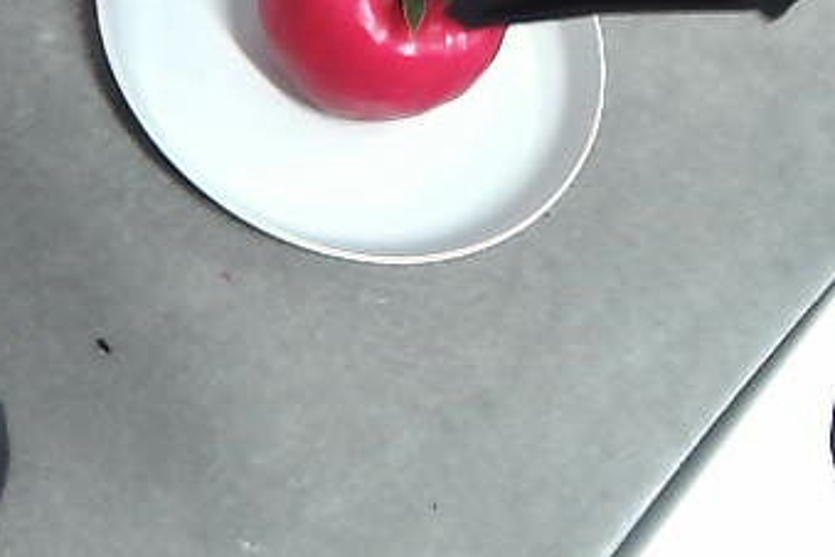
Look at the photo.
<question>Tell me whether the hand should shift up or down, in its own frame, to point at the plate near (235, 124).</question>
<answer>Down.</answer>
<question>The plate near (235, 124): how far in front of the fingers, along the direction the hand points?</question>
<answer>25.2 centimeters.</answer>
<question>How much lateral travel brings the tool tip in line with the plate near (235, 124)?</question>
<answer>Left by 6.4 centimeters.</answer>
